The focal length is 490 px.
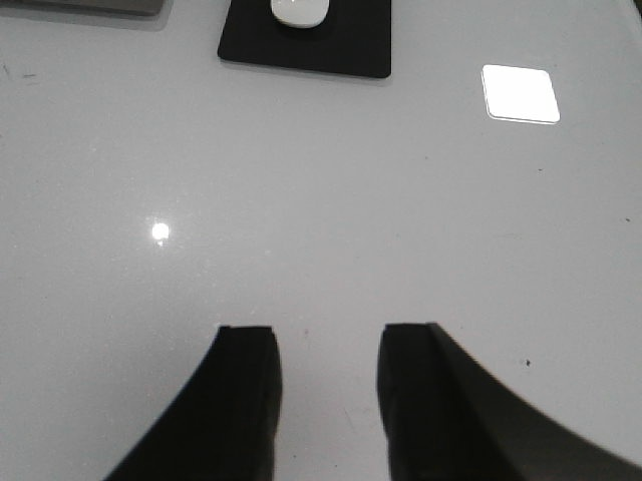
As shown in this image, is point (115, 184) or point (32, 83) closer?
point (115, 184)

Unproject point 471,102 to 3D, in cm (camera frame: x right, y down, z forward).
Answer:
(14.2, -11.6, 45.7)

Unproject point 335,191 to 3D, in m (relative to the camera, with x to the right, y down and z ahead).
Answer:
(0.014, -0.030, 0.393)

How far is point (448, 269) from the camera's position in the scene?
0.365 m

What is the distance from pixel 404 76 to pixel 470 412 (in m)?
0.429

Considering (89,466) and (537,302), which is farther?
(537,302)

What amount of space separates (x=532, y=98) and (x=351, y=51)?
17.5 centimetres

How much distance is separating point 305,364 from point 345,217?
0.117 m

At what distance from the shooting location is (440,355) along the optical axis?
0.101 metres

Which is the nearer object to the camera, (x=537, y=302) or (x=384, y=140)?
(x=537, y=302)

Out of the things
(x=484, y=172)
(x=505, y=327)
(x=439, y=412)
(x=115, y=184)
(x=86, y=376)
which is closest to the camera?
(x=439, y=412)

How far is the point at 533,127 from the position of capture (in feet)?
1.465

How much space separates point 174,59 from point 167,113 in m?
0.067

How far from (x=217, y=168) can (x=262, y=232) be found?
70mm

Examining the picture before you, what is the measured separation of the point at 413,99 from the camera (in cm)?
45.4

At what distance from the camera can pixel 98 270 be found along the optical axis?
1.124 feet

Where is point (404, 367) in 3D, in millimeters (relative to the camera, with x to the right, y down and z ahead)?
(17, 27, 98)

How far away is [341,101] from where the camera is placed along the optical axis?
445mm

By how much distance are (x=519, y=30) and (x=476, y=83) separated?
101 mm

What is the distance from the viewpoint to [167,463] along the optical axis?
7.1cm

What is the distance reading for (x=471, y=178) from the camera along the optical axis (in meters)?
0.411

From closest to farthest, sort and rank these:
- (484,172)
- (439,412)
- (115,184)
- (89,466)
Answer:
(439,412)
(89,466)
(115,184)
(484,172)

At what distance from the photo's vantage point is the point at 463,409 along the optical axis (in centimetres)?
8.3
